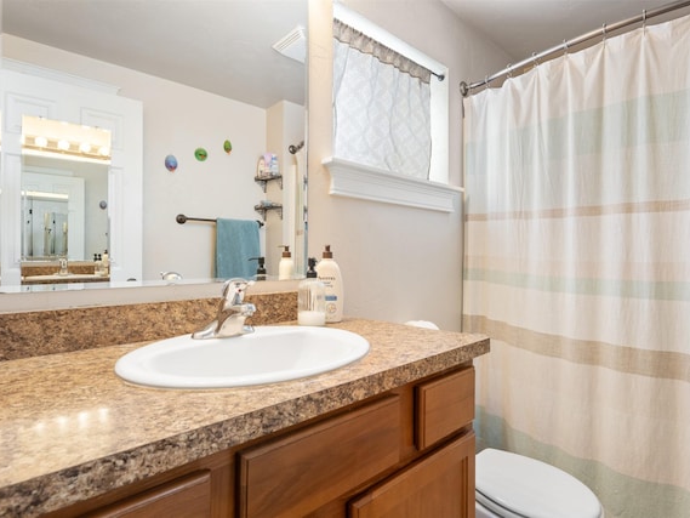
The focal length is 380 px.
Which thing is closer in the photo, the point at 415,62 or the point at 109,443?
the point at 109,443

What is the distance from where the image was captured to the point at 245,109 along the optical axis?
1.16 meters

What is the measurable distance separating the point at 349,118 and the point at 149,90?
759 millimetres

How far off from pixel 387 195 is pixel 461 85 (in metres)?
0.84

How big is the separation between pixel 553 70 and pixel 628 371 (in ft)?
3.95

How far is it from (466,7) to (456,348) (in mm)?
1716

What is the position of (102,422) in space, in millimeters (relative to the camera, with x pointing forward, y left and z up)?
(466, 299, -202)

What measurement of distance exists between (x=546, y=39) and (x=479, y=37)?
41cm

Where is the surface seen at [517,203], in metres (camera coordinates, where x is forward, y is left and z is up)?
(1.65, -0.76, 0.25)

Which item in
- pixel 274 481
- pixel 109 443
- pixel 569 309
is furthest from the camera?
pixel 569 309

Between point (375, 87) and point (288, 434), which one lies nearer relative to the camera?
point (288, 434)

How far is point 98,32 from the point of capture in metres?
0.89

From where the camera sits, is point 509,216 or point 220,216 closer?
point 220,216

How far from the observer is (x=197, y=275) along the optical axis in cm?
104

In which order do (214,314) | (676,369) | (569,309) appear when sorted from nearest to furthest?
(214,314), (676,369), (569,309)

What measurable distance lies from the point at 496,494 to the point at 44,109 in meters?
1.54

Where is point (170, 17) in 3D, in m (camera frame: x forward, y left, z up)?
(1.00, 0.46, 0.64)

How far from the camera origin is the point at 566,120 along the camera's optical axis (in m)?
1.49

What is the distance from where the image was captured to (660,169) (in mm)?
1273

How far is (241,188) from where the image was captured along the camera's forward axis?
1.16 meters

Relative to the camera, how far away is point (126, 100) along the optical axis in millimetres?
932

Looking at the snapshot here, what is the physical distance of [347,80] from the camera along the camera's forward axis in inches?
58.2

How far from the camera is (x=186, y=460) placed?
435 mm
